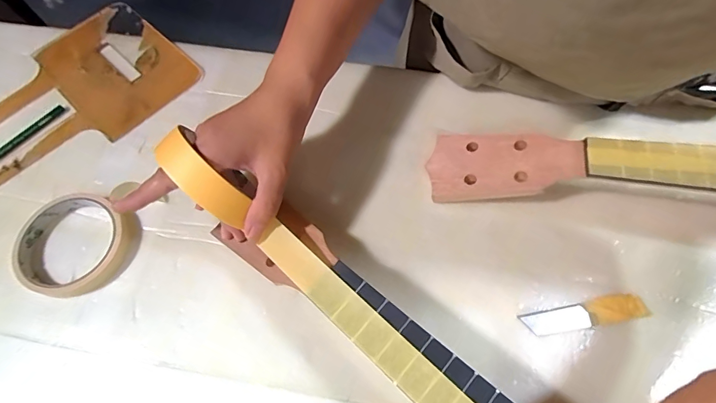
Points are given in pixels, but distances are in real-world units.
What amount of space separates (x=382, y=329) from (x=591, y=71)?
199 mm

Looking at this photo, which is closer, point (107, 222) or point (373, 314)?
point (373, 314)

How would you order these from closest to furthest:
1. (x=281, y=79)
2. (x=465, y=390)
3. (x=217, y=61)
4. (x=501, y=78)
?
(x=465, y=390)
(x=281, y=79)
(x=501, y=78)
(x=217, y=61)

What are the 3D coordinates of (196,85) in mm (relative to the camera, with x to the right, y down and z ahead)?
(-172, -123, 429)

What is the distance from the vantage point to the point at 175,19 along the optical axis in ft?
5.10

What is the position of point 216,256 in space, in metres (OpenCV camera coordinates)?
(-0.124, 0.049, 0.353)

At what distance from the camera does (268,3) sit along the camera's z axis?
1.75 metres

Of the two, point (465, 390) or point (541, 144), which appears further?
point (541, 144)

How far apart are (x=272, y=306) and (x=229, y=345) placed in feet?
0.15

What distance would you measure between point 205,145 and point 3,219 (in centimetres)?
24.3

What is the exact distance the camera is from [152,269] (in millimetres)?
348

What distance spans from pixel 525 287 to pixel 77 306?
0.37 metres

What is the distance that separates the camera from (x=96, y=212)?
14.51 inches

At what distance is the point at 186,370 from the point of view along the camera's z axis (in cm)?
31.2

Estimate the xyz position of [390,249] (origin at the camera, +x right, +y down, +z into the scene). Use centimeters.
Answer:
(2.8, 4.2, 35.1)

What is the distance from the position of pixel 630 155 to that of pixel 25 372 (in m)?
0.50

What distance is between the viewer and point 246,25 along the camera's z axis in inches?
68.06

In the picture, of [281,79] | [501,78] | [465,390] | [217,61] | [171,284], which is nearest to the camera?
[465,390]

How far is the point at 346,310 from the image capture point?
274mm

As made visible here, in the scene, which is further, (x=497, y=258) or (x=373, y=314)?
(x=497, y=258)

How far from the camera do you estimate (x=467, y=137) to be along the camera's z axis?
0.38 m

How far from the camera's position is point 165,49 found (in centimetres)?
44.8

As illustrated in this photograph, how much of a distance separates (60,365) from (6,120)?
0.27 metres
